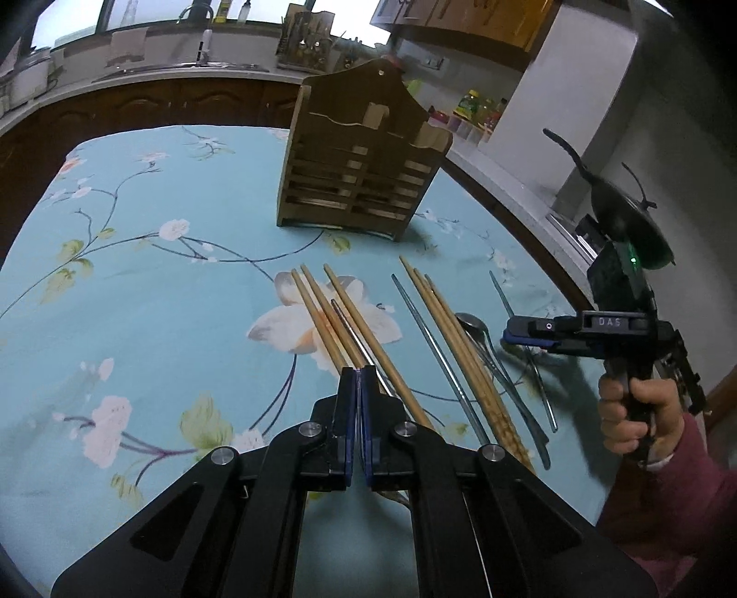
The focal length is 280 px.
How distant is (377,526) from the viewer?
124 mm

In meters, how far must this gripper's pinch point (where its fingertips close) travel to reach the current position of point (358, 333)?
0.085

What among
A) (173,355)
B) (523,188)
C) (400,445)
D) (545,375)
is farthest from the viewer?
(523,188)

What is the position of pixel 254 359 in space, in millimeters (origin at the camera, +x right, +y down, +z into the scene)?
(-64, 36, 172)

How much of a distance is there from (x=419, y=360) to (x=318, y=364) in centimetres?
8.0

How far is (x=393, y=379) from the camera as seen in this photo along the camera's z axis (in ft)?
0.639

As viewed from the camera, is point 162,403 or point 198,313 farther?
point 198,313

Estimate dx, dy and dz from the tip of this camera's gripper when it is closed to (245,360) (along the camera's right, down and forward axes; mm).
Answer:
(-69, 2, 38)

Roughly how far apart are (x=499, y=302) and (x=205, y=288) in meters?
0.311

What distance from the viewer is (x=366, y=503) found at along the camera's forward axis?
5.23 inches

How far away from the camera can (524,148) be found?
2.364 feet

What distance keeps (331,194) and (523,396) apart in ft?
0.882

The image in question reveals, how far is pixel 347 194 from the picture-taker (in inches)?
10.36

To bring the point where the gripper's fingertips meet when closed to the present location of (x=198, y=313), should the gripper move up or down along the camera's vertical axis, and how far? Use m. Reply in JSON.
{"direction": "up", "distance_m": 0.027}

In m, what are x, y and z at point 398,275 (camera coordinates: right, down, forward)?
(0.044, -0.027, 0.279)

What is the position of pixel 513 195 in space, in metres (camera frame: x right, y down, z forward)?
(0.363, -0.244, 0.543)

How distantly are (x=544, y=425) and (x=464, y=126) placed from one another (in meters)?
1.134

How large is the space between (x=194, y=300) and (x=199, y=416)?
0.283 ft

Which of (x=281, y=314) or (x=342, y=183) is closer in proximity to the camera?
(x=281, y=314)

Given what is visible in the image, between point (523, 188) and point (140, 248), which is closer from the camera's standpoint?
point (140, 248)

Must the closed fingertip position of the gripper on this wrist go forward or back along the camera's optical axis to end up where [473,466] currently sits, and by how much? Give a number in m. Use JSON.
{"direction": "back", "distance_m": 0.064}

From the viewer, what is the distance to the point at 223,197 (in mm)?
272

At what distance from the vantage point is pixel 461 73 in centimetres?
105.5

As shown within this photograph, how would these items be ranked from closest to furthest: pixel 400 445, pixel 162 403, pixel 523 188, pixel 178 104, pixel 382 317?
pixel 400 445 < pixel 162 403 < pixel 382 317 < pixel 523 188 < pixel 178 104

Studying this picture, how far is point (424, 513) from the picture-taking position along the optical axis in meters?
0.049

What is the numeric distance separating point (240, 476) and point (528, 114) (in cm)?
109.8

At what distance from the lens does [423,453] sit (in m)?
0.068
